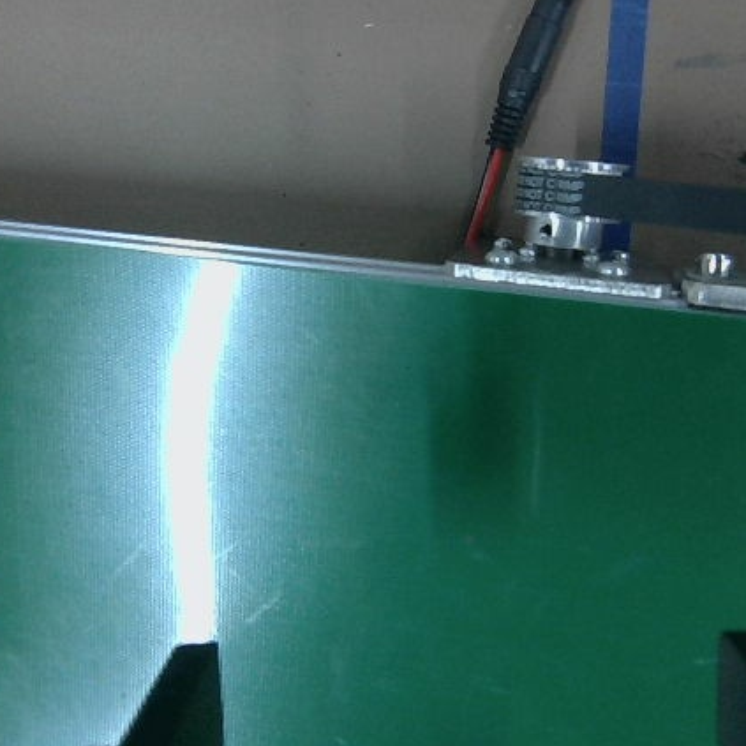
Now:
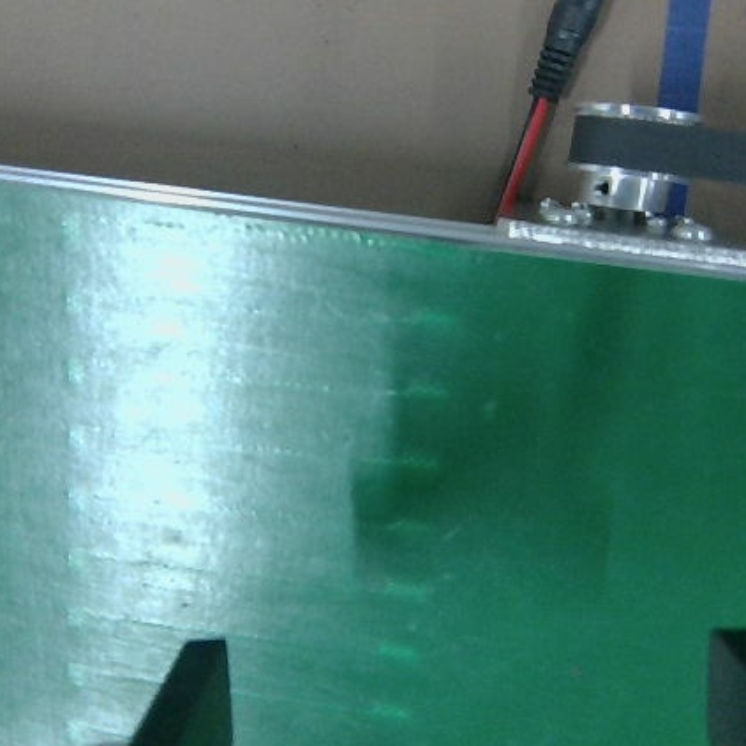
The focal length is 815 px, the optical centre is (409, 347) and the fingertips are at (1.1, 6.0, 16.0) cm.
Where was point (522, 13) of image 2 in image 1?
[479, 74]
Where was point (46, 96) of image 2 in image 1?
[66, 155]
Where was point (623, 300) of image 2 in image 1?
[553, 327]
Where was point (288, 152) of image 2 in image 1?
[278, 199]
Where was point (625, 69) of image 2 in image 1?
[571, 119]
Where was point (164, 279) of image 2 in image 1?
[168, 318]
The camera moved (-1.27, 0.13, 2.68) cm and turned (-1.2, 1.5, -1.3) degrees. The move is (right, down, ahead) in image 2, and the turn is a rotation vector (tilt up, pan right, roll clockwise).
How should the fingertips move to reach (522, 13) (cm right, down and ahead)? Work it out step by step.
In image 1: (479, 74)
Lens distortion: small
Without the rotation = (479, 74) rotated by (1.2, -1.5, 1.3) degrees = (464, 57)
Parallax in x = 464 - 522 = -58 px
Pixels from centre = 464 - 409 = 55 px
Depth = (focal length * move right - pixels from centre * move ahead) / parallax = (815 * (-1.27) - 55 * 2.68) / (-58) = (-1035.05 - 147.4) / (-58) = -1182.45 / (-58) = 20.4 cm
Right of the camera = (x - centre x) * depth / focal length = (522 - 409) * 20.4 / 815 = 2.8 cm
Down from the camera = (y - centre y) * depth / focal length = (13 - 347) * 20.4 / 815 = -8.4 cm
Offset = (right, down, depth) - fingertips = (2.8, -8.4, 20.4) - (1.1, 6.0, 16.0) = (1.7, -14.4, 4.4) cm
Between the fingers? no
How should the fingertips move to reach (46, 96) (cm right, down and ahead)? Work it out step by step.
In image 1: (66, 155)
Lens distortion: small
Without the rotation = (66, 155) rotated by (1.2, -1.5, 1.3) degrees = (43, 126)
Parallax in y = 126 - 96 = 30 px
Pixels from centre = 126 - 347 = -221 px
Depth = (focal length * move down - pixels from centre * move ahead) / parallax = (815 * 0.13 - (-221) * 2.68) / 30 = (105.95 - (-592.28)) / 30 = 698.23 / 30 = 23.3 cm
Right of the camera = (x - centre x) * depth / focal length = (46 - 409) * 23.3 / 815 = -10.4 cm
Down from the camera = (y - centre y) * depth / focal length = (96 - 347) * 23.3 / 815 = -7.2 cm
Offset = (right, down, depth) - fingertips = (-10.4, -7.2, 23.3) - (1.1, 6.0, 16.0) = (-11.5, -13.2, 7.3) cm
Between the fingers? no
